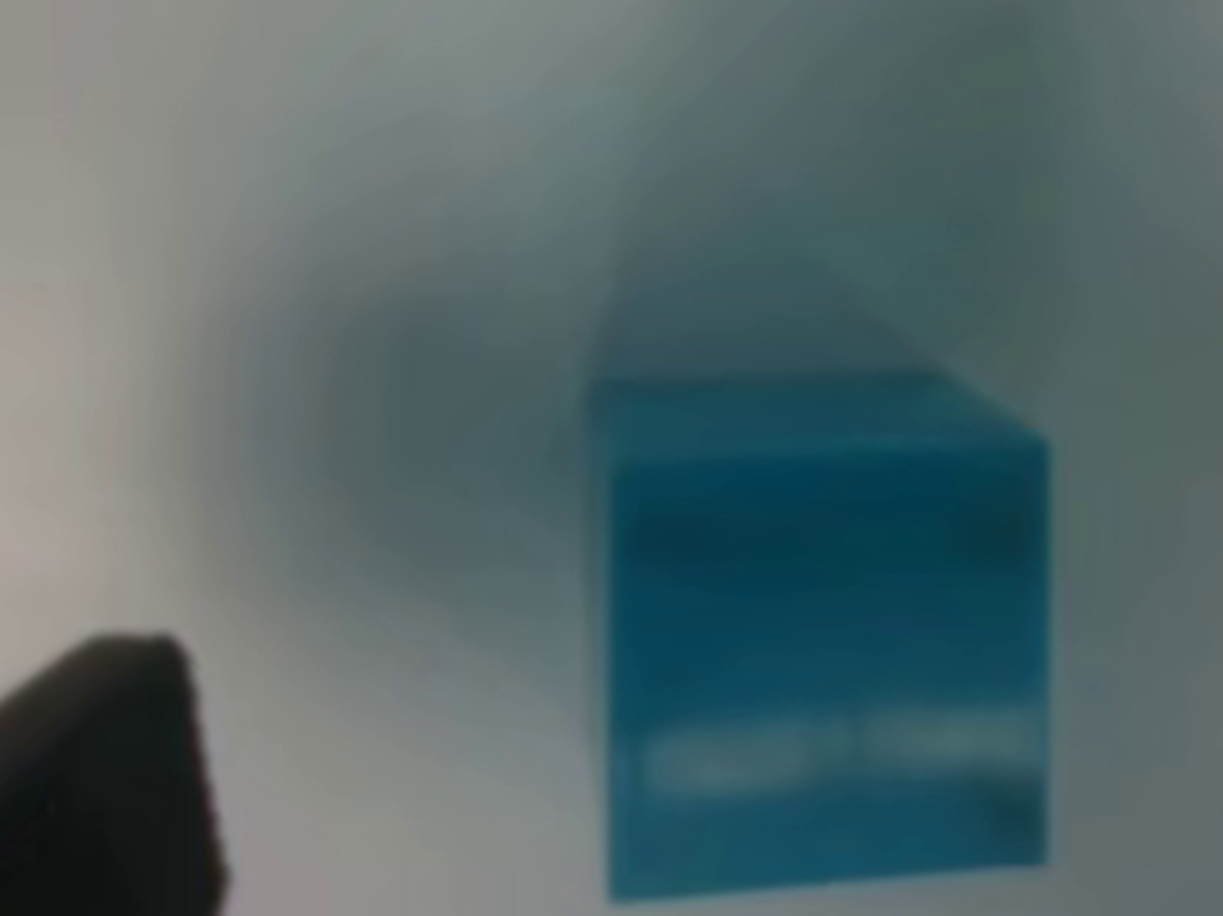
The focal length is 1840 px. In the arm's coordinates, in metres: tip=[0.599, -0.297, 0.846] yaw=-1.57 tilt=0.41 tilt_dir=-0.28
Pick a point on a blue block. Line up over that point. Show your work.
Blue block: at (823, 553)
Going straight down, the gripper lands at: (791, 582)
Offset right in the image ≈ 0.003 m
Offset up in the image ≈ 0.002 m
Image right, in the arm's axes = (cos(yaw), sin(yaw)) = (cos(-1.57), sin(-1.57)) = (0.001, -1.000)
Image up, in the arm's axes = (-sin(yaw), cos(yaw)) = (1.000, 0.001)
Move = offset right × image right + offset up × image up = 0.003 × (0.001, -1.000) + 0.002 × (1.000, 0.001) = (0.002, -0.003) m
Goal = tip + move = (0.599, -0.297) + (0.002, -0.003) = (0.601, -0.300) m
Length of the move = √(0.002² + (-0.003)²) = 0.004 m
Lined up to begin with (within 0.02 m)? 0.004 < 0.02, so yes
